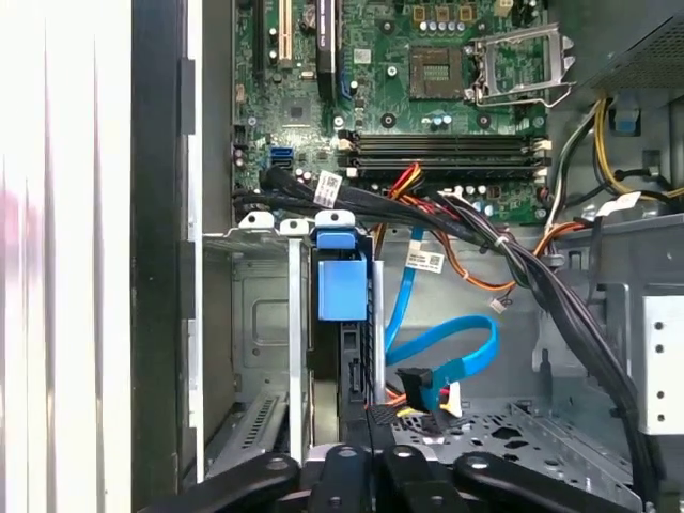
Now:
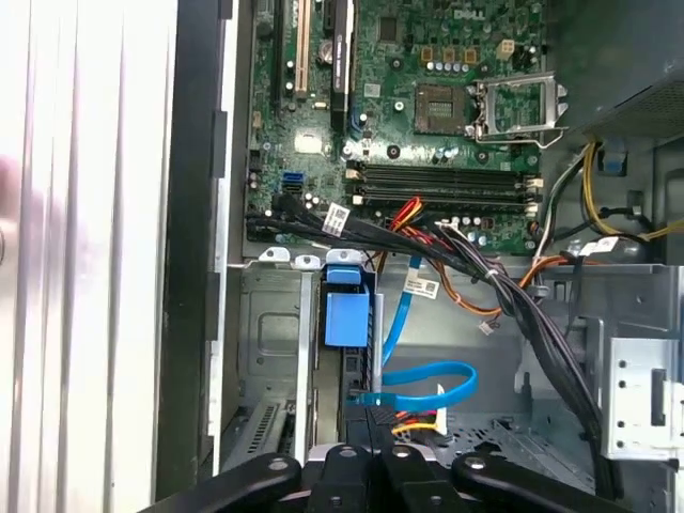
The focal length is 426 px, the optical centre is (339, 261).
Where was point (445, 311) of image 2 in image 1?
[452, 289]
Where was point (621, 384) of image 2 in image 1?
[658, 348]
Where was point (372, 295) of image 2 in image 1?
[369, 262]
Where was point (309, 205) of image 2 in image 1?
[300, 181]
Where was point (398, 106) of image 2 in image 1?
[390, 71]
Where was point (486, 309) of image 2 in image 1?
[497, 284]
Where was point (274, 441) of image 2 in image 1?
[271, 436]
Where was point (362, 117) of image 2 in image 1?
[353, 84]
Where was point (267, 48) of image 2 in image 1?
[248, 17]
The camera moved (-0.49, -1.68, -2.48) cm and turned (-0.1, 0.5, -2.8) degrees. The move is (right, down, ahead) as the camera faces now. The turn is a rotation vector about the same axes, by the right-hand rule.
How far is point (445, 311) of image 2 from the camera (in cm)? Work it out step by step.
Match in image 1: (452, 289)
Lens distortion: small
Without the rotation = (452, 289) rotated by (0.1, -0.5, 2.8) degrees = (447, 294)
Disparity in y = 294 - 311 = -17 px
Pixels from centre = 294 - 261 = 33 px
Depth = (focal length · move down - pixels from centre · move ahead) / disparity = (426 · (-1.68) - 33 · (-2.48)) / (-17) = (-715.68 - (-81.84)) / (-17) = -633.84 / (-17) = 37.3 cm
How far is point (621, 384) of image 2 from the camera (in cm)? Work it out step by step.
Match in image 1: (658, 348)
Lens distortion: small
Without the rotation = (658, 348) rotated by (0.1, -0.5, 2.8) degrees = (648, 362)
Disparity in x = 648 - 621 = 27 px
Pixels from centre = 648 - 339 = 309 px
Depth = (focal length · move right - pixels from centre · move ahead) / disparity = (426 · (-0.49) - 309 · (-2.48)) / 27 = (-208.74 - (-766.32)) / 27 = 557.58 / 27 = 20.7 cm
